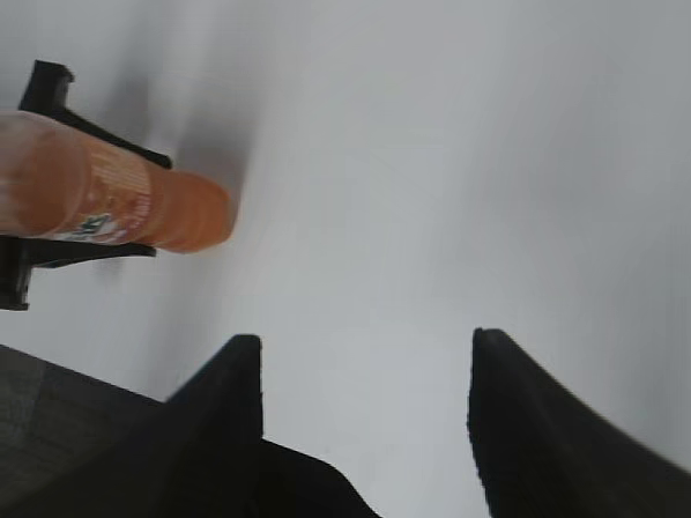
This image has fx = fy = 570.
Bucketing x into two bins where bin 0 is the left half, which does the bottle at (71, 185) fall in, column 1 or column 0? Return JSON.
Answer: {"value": "column 0"}
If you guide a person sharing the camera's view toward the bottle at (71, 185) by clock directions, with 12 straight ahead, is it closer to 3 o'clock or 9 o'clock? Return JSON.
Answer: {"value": "9 o'clock"}
